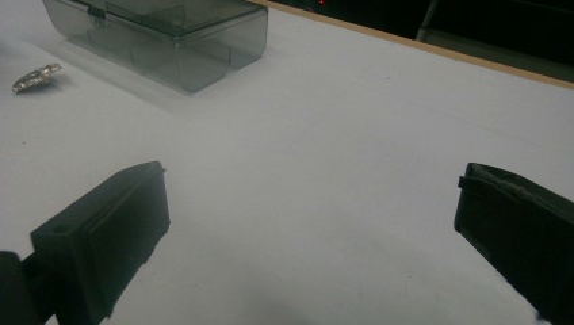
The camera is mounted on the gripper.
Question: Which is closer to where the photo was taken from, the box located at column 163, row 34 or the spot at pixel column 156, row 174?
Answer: spot at pixel column 156, row 174

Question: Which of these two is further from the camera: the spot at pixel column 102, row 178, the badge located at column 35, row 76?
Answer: badge located at column 35, row 76

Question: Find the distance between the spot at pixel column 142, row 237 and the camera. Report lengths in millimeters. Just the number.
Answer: 69

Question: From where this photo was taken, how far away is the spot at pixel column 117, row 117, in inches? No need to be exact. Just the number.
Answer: 9

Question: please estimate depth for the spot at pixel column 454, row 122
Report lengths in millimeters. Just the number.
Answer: 258

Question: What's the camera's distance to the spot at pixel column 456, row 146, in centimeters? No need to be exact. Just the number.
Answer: 23

